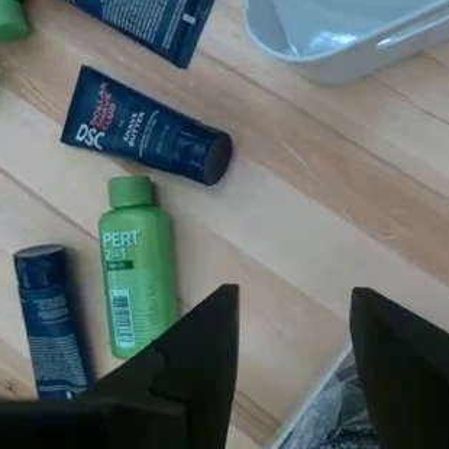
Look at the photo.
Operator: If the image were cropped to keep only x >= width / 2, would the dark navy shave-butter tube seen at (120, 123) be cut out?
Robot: Yes.
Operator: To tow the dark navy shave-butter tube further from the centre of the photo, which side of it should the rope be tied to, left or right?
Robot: Left.
